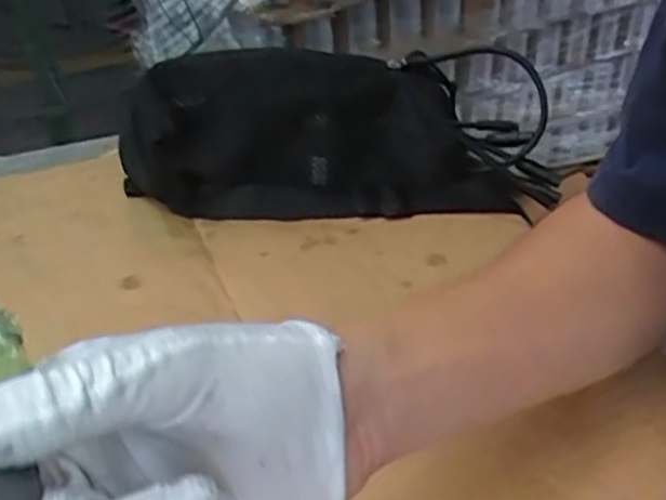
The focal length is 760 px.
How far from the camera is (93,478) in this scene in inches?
8.80

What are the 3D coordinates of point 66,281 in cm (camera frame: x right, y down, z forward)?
(-16.0, 1.9, 46.4)

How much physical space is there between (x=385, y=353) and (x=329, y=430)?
0.130 ft

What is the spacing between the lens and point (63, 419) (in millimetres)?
189

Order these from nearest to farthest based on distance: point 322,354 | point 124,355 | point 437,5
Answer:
1. point 124,355
2. point 322,354
3. point 437,5

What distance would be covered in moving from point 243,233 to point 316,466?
0.28 metres

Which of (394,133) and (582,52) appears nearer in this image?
(394,133)

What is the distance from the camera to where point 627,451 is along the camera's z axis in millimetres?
347

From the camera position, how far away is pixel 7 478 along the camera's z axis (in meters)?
0.18

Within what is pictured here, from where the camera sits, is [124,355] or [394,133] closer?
[124,355]

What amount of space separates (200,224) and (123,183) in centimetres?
8.2

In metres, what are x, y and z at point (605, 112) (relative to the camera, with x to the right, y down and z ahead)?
(0.726, -0.367, 1.981)

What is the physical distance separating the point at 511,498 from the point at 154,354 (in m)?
0.19

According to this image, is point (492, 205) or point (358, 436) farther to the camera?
point (492, 205)

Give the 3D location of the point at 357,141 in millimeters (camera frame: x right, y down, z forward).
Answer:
(17, -74, 516)

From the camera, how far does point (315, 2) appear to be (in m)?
1.49

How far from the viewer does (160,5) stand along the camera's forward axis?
1095 mm

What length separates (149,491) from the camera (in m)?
0.20

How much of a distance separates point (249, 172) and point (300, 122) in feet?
0.16

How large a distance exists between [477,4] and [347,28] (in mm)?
324

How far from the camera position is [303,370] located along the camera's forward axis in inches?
9.11

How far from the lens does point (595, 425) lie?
35.7 cm

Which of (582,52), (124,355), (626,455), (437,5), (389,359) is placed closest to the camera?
(124,355)
